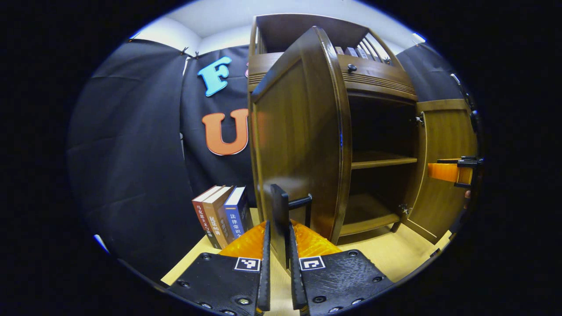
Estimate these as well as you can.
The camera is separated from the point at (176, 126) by 62.7 cm.
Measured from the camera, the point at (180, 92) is 61.2 cm away.
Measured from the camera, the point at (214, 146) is 73.9 cm away.
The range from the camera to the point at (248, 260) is 6.6 cm.
